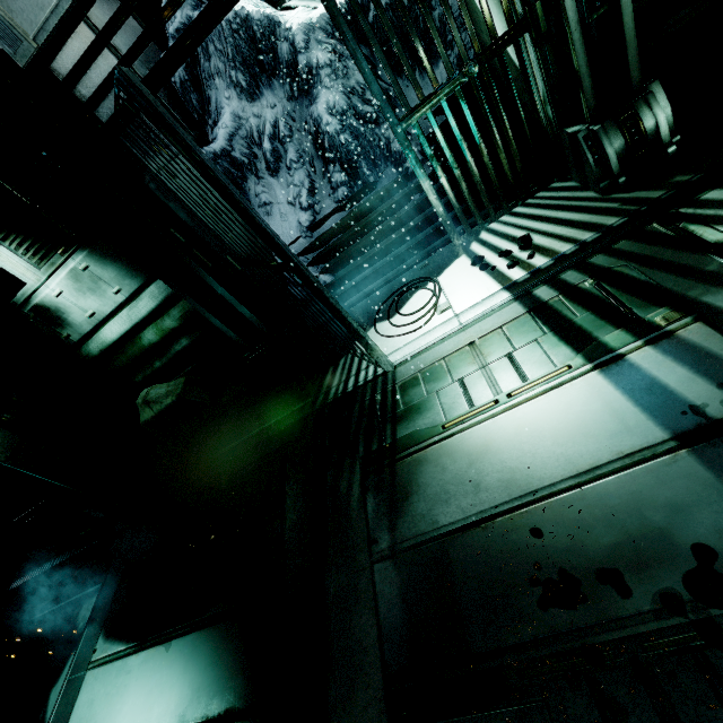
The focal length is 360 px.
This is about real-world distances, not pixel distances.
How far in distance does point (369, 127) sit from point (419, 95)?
1270mm

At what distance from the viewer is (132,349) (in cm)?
490

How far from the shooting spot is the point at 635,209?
3170 mm

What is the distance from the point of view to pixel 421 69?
4426mm

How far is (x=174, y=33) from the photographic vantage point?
15.7ft

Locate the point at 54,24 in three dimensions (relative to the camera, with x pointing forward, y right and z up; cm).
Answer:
(276, -234, 258)

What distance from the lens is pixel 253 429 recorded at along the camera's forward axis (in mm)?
4664

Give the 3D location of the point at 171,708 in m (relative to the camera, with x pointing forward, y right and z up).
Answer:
(2.90, -1.53, -2.78)

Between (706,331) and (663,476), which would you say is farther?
(706,331)

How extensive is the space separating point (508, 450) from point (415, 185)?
359 centimetres

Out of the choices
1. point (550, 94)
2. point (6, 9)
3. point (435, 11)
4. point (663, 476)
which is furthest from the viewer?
point (435, 11)

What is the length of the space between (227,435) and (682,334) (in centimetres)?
480

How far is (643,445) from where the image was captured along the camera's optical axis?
210cm

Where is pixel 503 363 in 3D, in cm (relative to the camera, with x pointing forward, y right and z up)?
(302, 118, -1)

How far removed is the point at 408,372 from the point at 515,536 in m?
1.78

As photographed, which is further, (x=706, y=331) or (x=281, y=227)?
(x=281, y=227)

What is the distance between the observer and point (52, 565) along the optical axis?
6.05 metres

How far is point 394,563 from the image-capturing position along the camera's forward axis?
2539 millimetres

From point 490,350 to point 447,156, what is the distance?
6.91 ft

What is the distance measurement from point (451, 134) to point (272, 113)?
234 cm

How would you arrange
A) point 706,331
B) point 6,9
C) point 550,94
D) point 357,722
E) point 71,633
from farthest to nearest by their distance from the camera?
point 71,633 > point 550,94 > point 6,9 > point 706,331 > point 357,722

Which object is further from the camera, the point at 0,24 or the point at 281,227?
the point at 281,227

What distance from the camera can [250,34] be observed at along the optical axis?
427 centimetres
